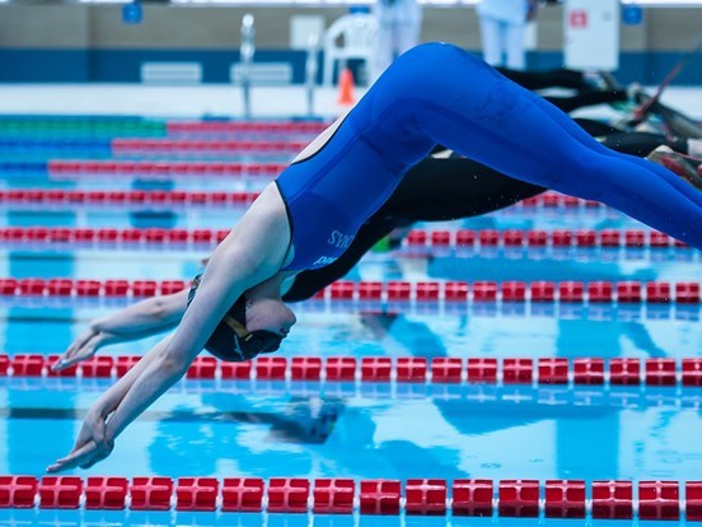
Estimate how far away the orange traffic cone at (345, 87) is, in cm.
2863.6
